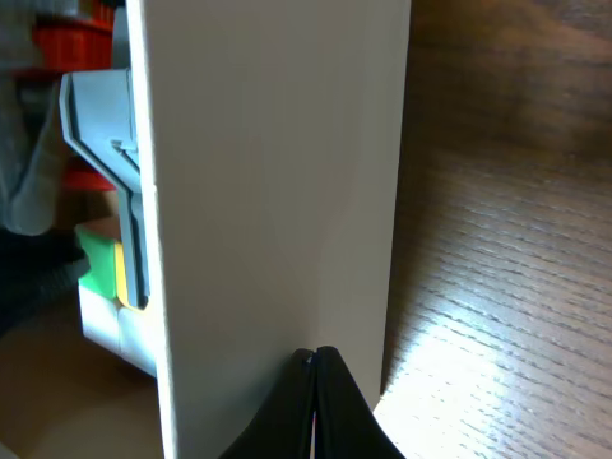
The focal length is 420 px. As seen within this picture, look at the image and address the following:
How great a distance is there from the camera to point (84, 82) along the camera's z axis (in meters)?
0.103

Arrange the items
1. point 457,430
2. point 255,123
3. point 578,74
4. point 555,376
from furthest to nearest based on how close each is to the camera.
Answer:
point 457,430 > point 555,376 > point 578,74 > point 255,123

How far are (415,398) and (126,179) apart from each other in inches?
5.12

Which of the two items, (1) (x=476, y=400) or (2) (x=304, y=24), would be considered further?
(1) (x=476, y=400)

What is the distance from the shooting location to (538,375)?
0.439ft

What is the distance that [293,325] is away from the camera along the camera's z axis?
3.88 inches

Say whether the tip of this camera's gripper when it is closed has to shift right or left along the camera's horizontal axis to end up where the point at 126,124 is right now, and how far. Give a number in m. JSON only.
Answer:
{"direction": "left", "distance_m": 0.044}

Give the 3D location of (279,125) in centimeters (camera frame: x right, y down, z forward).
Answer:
(-0.5, -2.1, 8.3)

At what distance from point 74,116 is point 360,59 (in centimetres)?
7.4

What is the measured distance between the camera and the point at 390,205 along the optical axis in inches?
5.54

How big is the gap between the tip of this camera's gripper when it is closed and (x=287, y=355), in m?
0.008

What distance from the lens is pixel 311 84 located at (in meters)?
0.090

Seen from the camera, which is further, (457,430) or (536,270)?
(457,430)

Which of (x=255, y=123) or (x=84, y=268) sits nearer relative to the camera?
(x=255, y=123)

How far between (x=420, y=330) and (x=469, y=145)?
0.069m

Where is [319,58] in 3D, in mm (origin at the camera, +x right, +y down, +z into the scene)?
(3, -38, 90)

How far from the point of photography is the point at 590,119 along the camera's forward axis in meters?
0.112

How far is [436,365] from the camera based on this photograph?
5.99 inches

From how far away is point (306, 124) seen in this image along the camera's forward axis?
0.091m

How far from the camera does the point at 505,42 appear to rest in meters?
0.118

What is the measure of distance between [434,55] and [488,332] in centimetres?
9.3

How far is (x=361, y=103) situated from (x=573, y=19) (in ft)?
0.202

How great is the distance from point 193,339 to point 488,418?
12.2 cm

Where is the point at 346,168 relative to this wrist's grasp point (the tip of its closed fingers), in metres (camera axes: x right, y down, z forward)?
(0.009, -0.050, 0.014)

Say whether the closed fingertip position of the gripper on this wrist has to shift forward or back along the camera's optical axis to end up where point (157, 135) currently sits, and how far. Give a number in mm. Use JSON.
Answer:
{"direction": "back", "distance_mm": 33}

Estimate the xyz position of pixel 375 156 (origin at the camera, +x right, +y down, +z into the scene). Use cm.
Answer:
(2.1, -2.2, 12.4)

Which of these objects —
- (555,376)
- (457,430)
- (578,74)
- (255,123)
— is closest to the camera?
(255,123)
